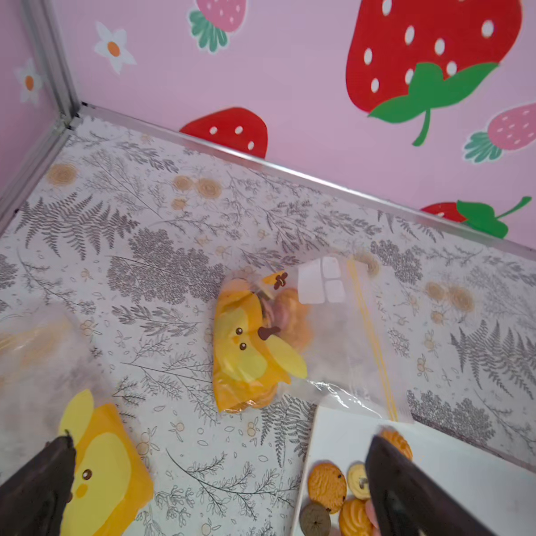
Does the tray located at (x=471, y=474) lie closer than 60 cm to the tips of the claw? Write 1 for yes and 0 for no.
1
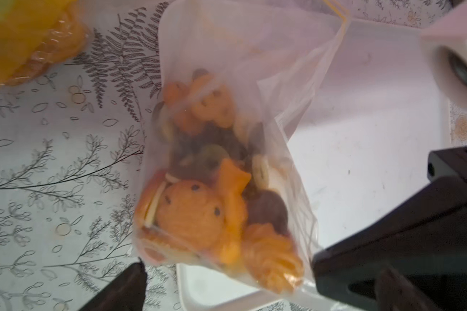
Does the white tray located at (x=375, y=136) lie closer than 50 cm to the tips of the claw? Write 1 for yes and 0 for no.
1
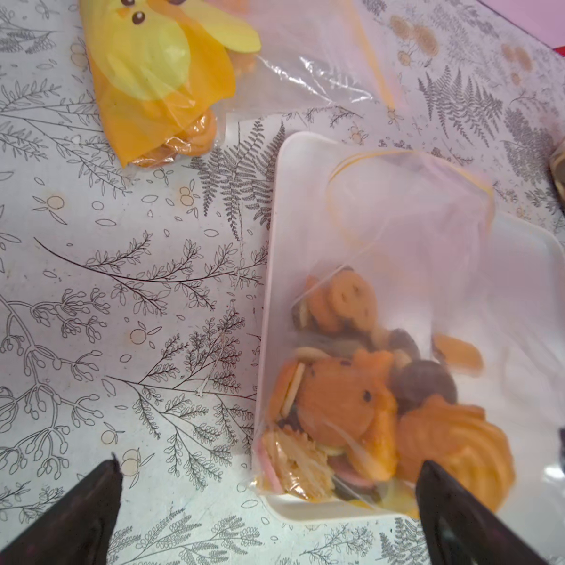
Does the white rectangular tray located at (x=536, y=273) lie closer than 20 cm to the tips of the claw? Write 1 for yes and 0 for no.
0
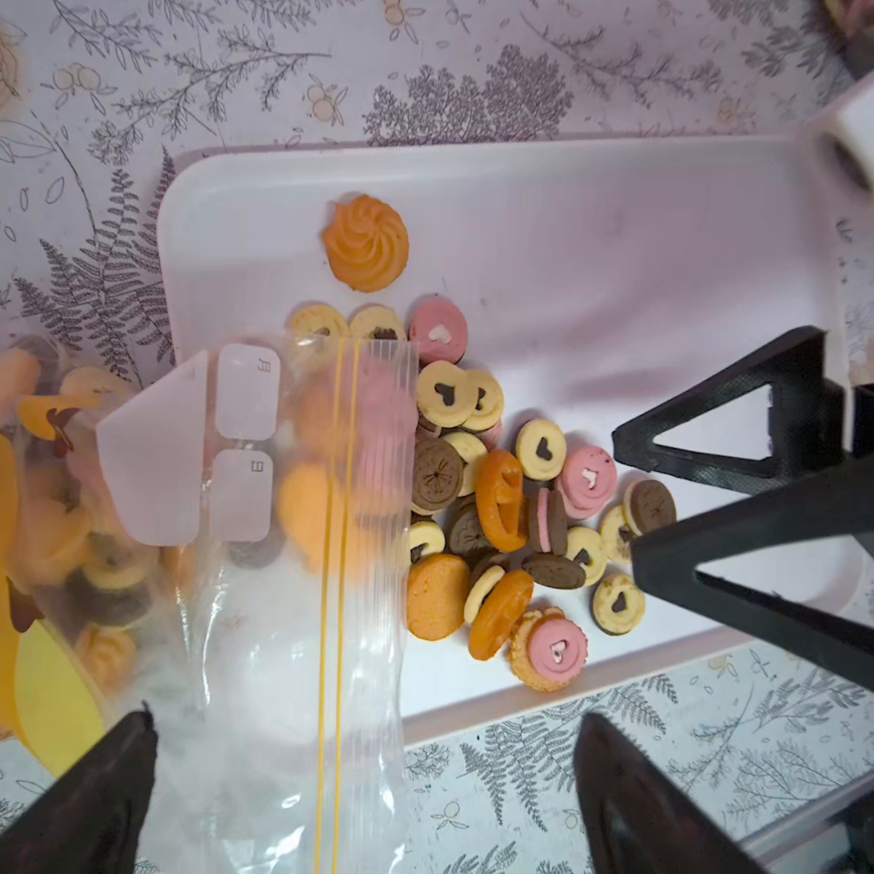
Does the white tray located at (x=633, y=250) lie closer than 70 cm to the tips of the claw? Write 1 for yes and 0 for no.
1
